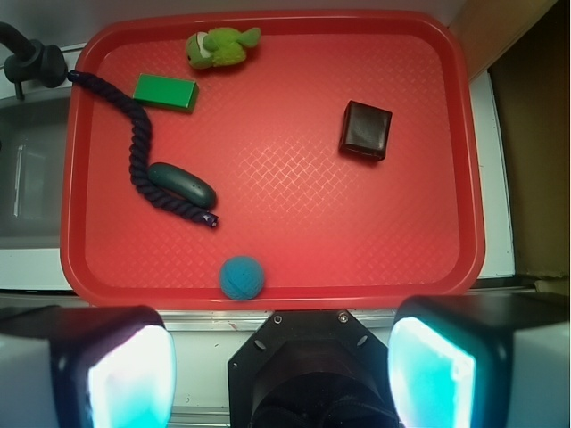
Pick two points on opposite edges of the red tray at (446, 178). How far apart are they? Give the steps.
Physical size ≈ 41.4 cm
Edges: (65, 162), (476, 158)
Size in the image = sqrt((476 - 65)^2 + (162 - 158)^2) = 411 px
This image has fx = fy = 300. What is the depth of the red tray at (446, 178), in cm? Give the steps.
Distance from the camera = focal length * physical size / size in the image = 300 * 41.4 / 411 = 30.2 cm
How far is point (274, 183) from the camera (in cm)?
29.5
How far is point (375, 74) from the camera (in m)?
0.303
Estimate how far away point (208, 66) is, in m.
0.302
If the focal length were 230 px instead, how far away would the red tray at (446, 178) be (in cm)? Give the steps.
Distance from the camera = focal length * physical size / size in the image = 230 * 41.4 / 411 = 23.2 cm
